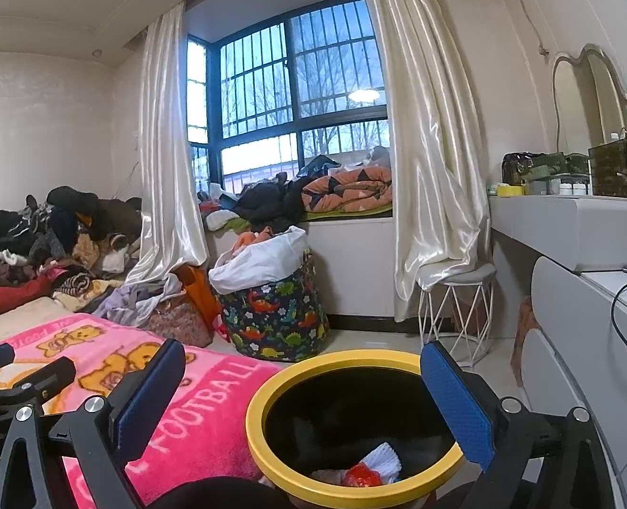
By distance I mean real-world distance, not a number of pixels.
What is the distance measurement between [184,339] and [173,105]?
1.554m

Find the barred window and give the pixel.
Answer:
(300, 94)

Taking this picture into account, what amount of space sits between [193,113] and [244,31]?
41.09 inches

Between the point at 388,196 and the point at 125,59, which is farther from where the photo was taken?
the point at 125,59

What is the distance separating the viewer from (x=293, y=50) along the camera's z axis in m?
2.196

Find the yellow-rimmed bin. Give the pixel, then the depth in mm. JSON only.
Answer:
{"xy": [353, 495], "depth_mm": 174}

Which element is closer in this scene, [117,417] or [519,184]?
[117,417]

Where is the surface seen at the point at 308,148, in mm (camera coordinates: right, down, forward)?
(-33, -893, 2333)

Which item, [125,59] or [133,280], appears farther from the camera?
[125,59]

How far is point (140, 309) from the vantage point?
1289mm

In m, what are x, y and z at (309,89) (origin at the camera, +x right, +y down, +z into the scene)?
(-0.020, -1.426, 2.225)

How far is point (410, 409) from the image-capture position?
0.379 m

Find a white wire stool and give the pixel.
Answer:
(457, 312)

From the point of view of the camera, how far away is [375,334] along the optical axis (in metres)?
1.559

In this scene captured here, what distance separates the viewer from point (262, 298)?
126.4cm

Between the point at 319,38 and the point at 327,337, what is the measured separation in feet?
8.076

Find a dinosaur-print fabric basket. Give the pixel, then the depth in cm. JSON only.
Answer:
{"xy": [274, 317], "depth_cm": 128.6}

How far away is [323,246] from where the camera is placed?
1.625 meters

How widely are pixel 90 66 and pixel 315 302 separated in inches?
124.94

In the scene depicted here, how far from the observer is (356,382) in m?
0.413

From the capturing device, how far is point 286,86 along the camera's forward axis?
7.535 ft
